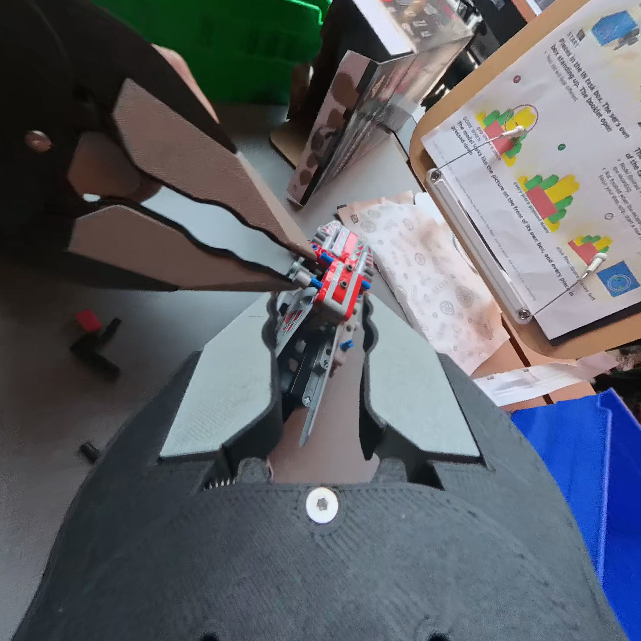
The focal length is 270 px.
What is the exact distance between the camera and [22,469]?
14.1 centimetres

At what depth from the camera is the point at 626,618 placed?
0.276 meters

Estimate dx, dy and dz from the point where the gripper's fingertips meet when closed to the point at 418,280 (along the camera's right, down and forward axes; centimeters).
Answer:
(12.2, -3.5, 18.2)

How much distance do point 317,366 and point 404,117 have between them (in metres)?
0.473

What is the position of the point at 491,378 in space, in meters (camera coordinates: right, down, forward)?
(0.224, 0.075, 0.352)

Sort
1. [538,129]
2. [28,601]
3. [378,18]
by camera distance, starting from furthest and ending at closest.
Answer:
[538,129]
[378,18]
[28,601]

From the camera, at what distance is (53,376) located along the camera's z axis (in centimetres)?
15.9

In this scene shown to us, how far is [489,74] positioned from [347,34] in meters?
0.162

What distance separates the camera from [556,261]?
29.7 cm

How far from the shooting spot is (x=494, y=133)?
30.2cm

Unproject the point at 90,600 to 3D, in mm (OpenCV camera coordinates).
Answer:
(-33, 41, 39)

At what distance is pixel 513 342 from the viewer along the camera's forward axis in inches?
16.60

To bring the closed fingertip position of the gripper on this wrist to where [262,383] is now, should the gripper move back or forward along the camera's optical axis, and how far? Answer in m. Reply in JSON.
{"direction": "back", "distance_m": 0.073}

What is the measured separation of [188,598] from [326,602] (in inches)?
0.79

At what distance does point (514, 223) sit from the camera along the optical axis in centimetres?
30.6

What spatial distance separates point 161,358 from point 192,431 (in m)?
0.145

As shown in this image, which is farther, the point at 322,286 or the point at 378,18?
the point at 378,18

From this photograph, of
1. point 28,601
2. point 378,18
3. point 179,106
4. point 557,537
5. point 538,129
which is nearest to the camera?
point 557,537

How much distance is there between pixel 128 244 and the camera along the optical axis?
111 millimetres

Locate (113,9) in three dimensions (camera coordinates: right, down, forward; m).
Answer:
(-0.145, -0.218, 0.189)

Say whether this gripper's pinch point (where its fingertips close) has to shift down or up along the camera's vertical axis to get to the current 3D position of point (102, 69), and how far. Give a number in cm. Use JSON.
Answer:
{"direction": "up", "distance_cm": 6.9}

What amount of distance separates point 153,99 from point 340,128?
175mm

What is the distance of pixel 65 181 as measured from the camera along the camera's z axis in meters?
0.098

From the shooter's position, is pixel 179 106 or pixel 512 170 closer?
pixel 179 106

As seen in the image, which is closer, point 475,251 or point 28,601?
point 28,601

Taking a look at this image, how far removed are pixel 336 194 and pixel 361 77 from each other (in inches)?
5.66

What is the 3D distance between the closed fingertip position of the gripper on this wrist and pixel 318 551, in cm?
12.0
